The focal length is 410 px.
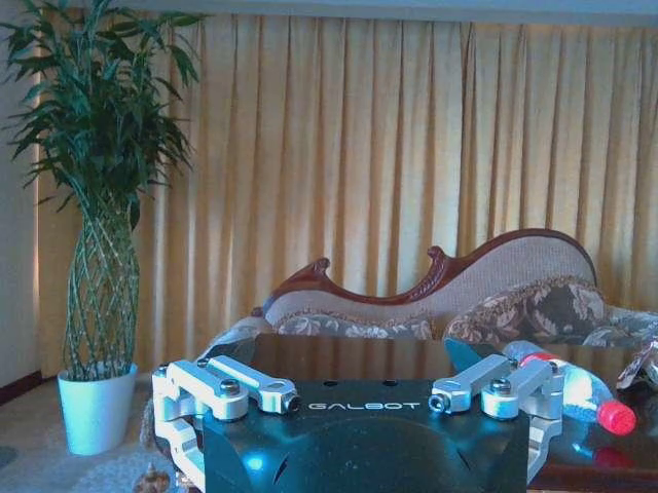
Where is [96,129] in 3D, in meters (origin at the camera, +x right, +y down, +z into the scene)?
(-1.002, -0.516, 1.716)

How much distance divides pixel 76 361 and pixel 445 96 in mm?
2477

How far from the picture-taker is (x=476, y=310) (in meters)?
1.79

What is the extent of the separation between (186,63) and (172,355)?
1.67m

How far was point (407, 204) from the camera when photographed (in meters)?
2.54

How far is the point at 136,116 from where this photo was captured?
1.66m

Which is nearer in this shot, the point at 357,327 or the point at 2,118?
the point at 357,327

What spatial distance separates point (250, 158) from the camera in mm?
2536

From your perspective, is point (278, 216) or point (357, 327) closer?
point (357, 327)

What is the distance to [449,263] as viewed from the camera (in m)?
2.04

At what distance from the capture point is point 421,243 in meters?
2.55

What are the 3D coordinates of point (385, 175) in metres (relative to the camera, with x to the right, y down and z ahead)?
(0.342, -0.473, 2.534)

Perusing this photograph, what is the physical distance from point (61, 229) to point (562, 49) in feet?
11.00

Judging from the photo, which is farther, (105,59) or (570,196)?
(570,196)

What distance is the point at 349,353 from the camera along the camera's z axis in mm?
731

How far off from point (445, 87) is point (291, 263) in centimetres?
145.9

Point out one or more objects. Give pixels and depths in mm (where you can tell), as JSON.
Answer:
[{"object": "tabletop", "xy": [350, 353], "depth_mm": 731}, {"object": "bottle", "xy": [571, 388]}]

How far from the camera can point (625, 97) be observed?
254.1 centimetres
